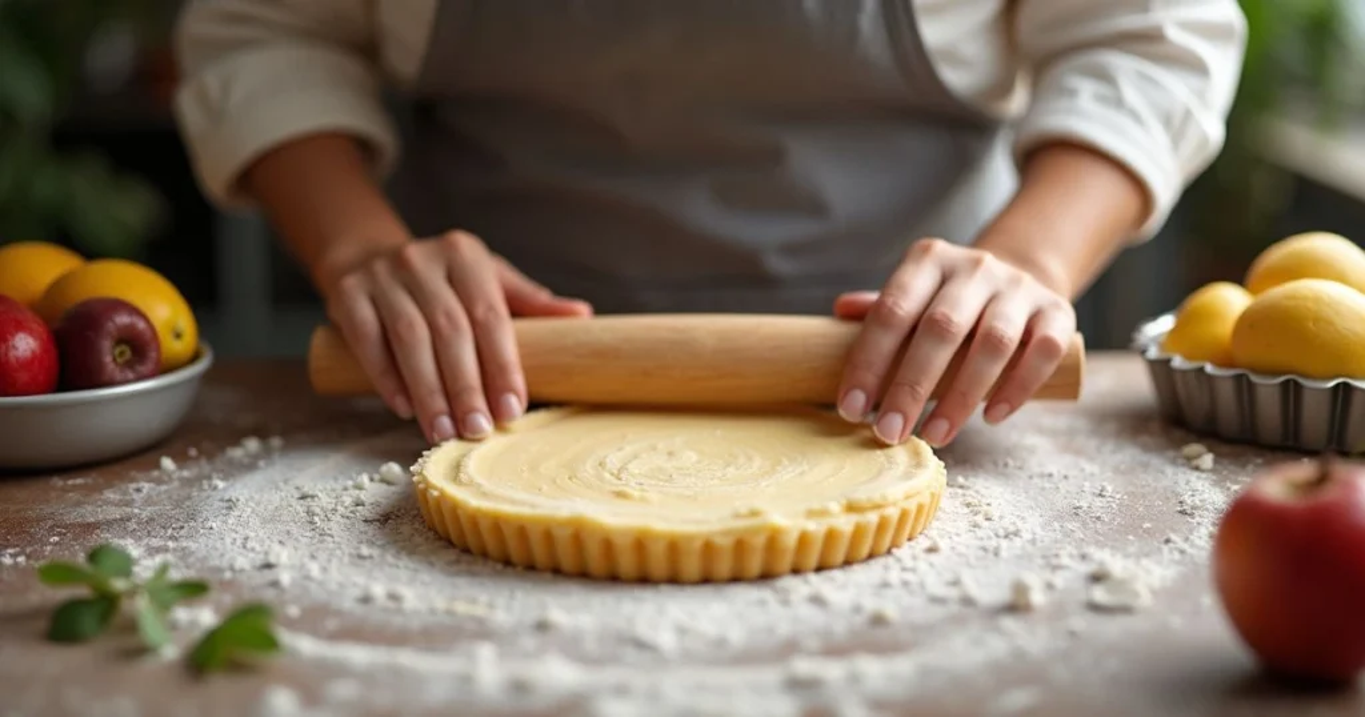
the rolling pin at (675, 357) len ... 16.2 in
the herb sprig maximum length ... 4.1 in
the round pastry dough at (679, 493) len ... 9.6 in
